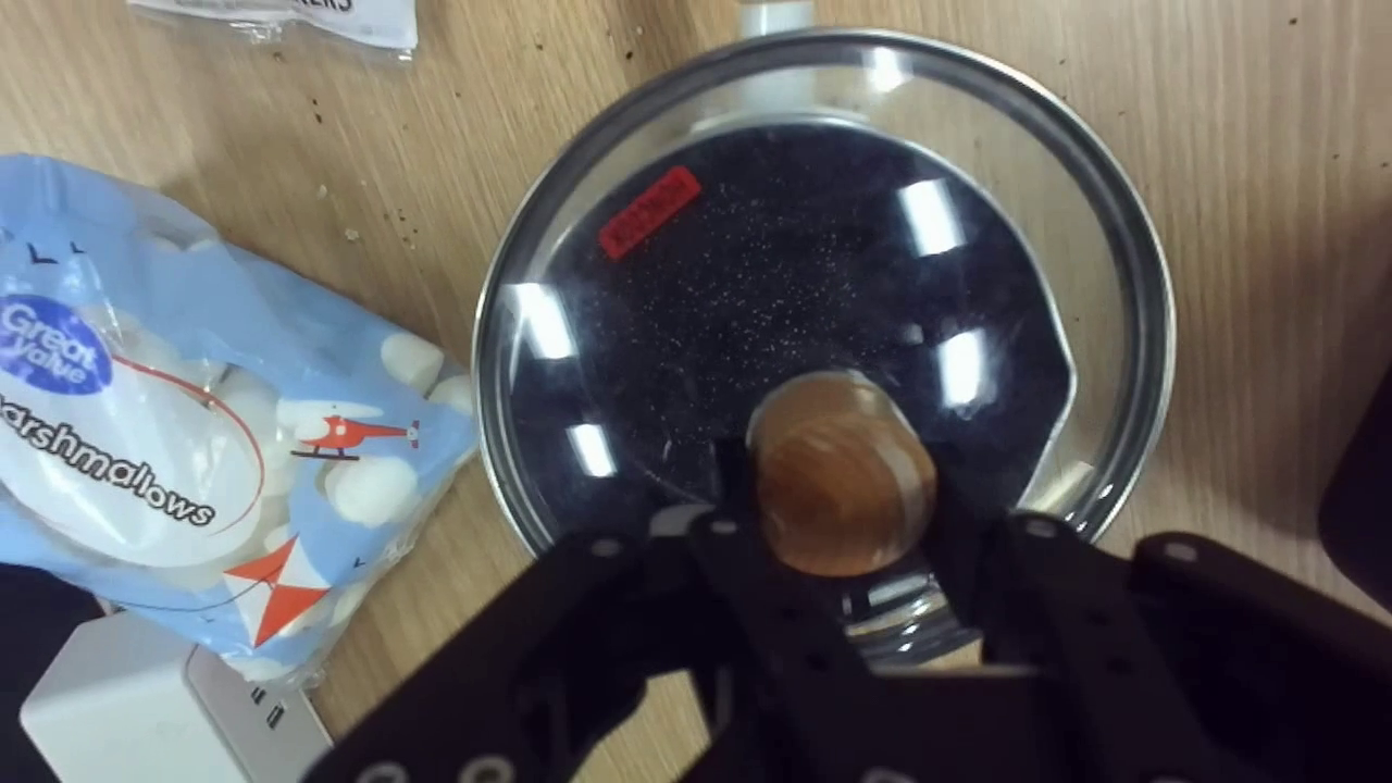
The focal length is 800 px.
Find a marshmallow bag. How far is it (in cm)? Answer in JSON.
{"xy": [239, 433], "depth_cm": 25.9}
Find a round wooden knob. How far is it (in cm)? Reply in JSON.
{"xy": [843, 463], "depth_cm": 14.3}
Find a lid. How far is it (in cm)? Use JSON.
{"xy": [839, 204], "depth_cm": 17.4}
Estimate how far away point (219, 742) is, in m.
0.321
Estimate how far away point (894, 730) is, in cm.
7.6
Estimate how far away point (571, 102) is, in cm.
28.1
